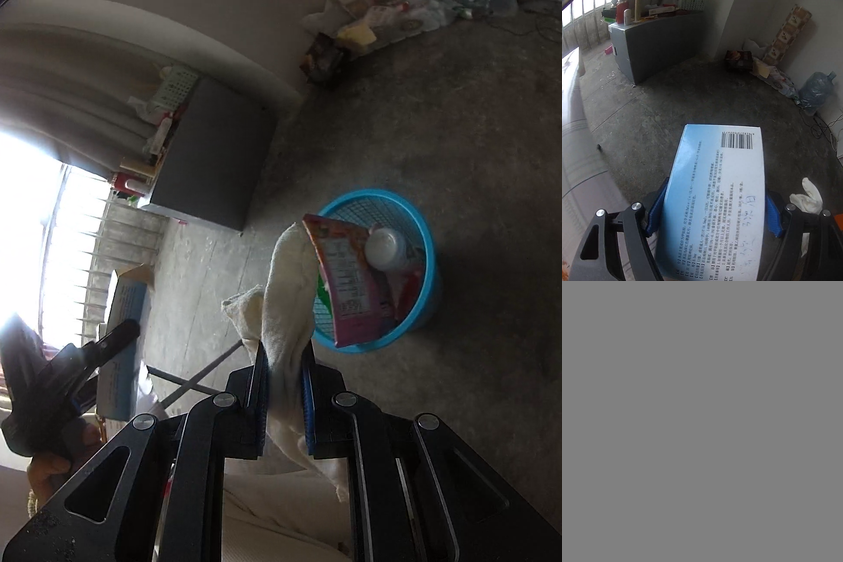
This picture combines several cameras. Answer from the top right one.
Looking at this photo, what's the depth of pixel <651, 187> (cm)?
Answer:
About 53.8 cm.
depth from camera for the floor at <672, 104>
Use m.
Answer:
Its depth is about 0.733 m.
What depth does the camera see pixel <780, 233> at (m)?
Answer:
That's 0.053 m.
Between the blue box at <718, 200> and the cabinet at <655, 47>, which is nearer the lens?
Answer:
The blue box is the nearer one.
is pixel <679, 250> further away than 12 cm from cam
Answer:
No.
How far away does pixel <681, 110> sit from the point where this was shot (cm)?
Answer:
It's 72.4 cm away.
